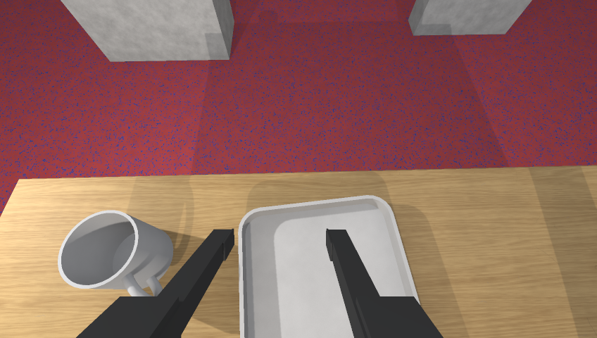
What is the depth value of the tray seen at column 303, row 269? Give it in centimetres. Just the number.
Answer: 31.2
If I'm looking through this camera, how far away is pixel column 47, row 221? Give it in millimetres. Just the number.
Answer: 340
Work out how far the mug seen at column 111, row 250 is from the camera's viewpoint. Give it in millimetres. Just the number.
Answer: 312
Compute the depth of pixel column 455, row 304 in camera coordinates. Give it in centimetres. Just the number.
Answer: 29.9
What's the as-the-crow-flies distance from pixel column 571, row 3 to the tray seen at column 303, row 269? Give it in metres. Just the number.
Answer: 2.769
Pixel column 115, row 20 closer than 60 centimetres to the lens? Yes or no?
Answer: No.
